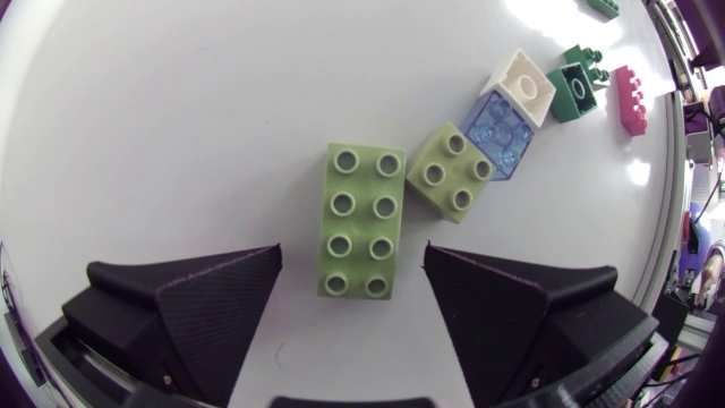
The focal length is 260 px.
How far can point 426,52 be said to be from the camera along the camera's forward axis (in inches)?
4.73

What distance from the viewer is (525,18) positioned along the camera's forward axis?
0.123 m

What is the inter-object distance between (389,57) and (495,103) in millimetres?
58

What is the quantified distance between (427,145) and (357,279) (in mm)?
61

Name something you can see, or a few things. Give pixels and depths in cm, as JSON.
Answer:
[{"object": "large pale green eight-stud brick", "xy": [361, 221], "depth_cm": 9.7}, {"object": "white brick", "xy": [523, 84], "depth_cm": 10.2}, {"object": "blue brick", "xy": [497, 134], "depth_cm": 10.1}, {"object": "small pale green four-stud brick", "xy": [450, 171], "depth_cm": 9.9}, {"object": "white tabletop", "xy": [170, 113], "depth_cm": 11.6}]

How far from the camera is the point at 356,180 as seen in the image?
3.83 inches

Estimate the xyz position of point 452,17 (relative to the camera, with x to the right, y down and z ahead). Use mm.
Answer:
(61, -99, 121)

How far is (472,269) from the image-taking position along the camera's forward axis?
0.075 meters

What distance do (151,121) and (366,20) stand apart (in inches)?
5.38

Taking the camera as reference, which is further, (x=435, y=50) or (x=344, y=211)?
(x=435, y=50)

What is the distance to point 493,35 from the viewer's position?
122 millimetres

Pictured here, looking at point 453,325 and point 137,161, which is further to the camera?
point 137,161

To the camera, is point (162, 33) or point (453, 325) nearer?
point (453, 325)

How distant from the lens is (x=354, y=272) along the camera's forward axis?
3.80 inches

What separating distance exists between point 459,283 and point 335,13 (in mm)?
143

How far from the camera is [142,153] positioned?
0.115 metres

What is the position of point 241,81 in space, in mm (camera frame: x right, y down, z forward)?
(-56, -53, 117)

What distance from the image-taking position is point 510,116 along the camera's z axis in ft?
0.330
